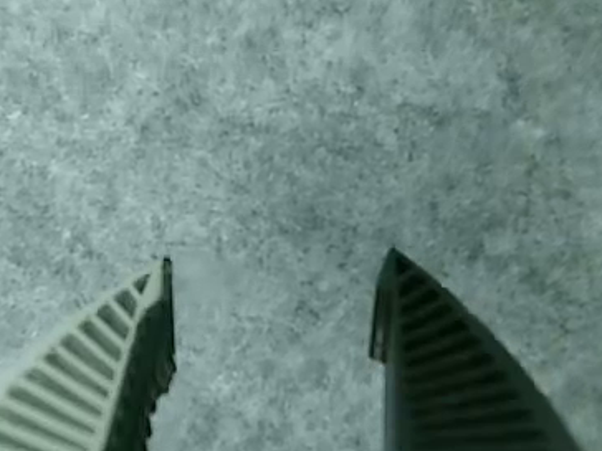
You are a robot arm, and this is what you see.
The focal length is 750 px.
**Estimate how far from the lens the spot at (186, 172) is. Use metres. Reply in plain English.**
The depth of the spot at (186, 172) is 0.173m.

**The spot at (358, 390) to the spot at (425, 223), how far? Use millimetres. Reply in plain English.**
The Euclidean distance from the spot at (358, 390) to the spot at (425, 223) measures 45mm.

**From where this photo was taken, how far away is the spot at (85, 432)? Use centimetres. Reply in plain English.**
In camera coordinates, the spot at (85, 432) has a depth of 8.9cm.

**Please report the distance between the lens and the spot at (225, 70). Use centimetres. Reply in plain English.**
From the viewpoint of this photo, the spot at (225, 70) is 17.2cm away.

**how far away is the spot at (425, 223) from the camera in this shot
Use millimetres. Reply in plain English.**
The spot at (425, 223) is at a depth of 185mm.

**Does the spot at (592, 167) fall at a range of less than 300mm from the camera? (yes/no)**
yes

